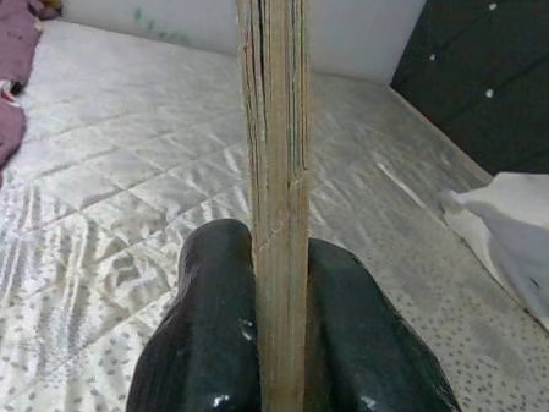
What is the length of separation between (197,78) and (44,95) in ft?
1.383

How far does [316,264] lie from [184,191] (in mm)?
764

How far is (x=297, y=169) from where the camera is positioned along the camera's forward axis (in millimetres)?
71

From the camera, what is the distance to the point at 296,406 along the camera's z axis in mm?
73

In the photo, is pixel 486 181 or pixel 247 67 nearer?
pixel 247 67

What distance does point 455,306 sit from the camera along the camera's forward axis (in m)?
0.803

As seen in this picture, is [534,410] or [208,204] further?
[208,204]

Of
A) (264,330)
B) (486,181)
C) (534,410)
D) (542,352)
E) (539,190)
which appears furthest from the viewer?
(486,181)

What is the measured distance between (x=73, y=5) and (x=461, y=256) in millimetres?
1172

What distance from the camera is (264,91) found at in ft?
0.232

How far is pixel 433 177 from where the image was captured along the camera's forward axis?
1206mm

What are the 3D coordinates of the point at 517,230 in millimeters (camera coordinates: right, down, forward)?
(419, 43, 886)

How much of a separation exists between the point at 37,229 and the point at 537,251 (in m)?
0.777

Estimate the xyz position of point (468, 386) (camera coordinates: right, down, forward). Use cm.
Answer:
(25.2, 23.6, 65.8)

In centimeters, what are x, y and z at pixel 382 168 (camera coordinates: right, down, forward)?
(24.5, -8.6, 116.3)

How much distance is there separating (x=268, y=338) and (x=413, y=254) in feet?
2.810

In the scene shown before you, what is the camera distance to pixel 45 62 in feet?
3.528

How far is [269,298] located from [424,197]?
42.60 inches

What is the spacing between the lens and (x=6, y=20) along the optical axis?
1134 millimetres

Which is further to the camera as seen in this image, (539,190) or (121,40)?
(121,40)

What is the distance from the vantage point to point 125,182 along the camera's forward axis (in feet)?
2.596

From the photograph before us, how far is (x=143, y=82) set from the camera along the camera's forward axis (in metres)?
1.144

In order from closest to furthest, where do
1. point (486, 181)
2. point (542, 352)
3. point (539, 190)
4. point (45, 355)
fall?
point (45, 355)
point (542, 352)
point (539, 190)
point (486, 181)
